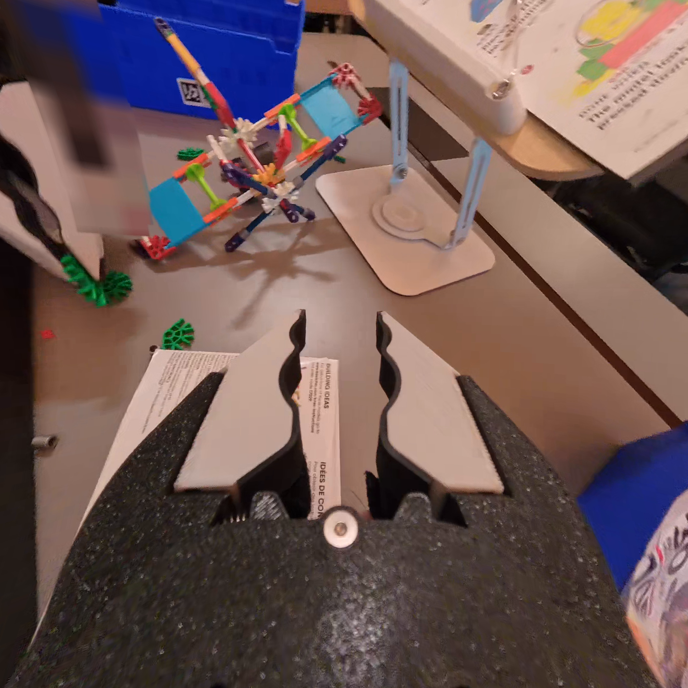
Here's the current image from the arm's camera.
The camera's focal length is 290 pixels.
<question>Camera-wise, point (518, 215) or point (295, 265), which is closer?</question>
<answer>Point (295, 265) is closer.</answer>
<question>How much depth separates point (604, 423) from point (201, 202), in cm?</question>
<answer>Roughly 6.7cm.</answer>
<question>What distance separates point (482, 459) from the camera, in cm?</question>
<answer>6.8cm.</answer>
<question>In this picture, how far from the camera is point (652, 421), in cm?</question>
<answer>28.5cm.</answer>
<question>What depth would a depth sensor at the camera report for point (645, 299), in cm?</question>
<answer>Looks like 37.9cm.</answer>
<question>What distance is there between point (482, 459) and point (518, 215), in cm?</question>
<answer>Around 48.2cm.</answer>
